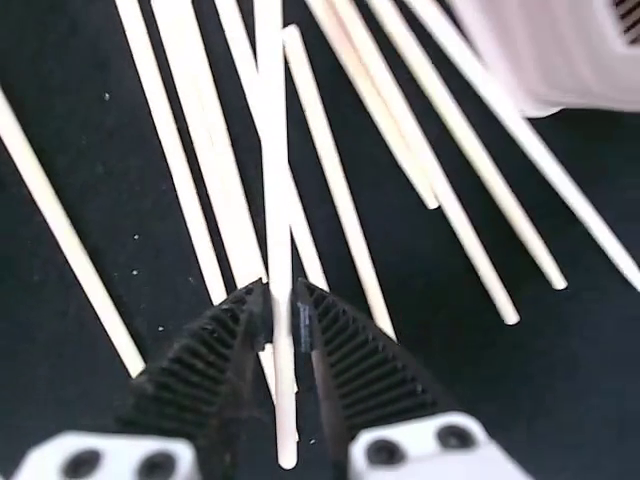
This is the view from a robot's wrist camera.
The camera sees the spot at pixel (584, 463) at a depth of 22.3 centimetres.
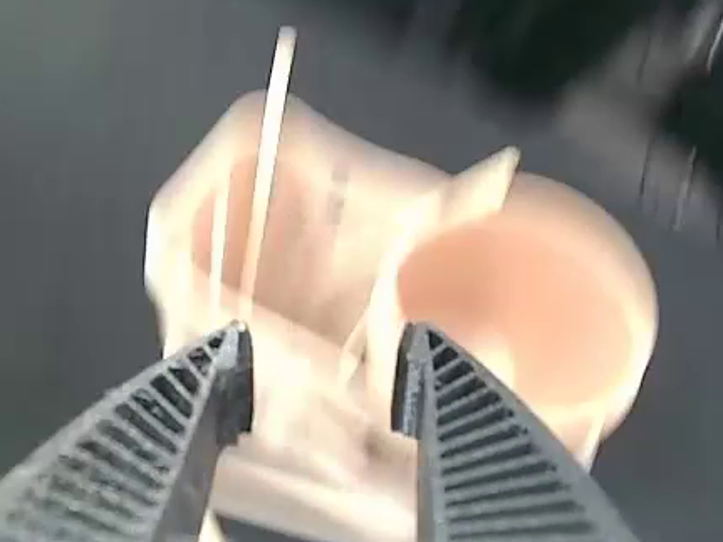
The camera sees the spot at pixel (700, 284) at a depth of 44.3 centimetres.
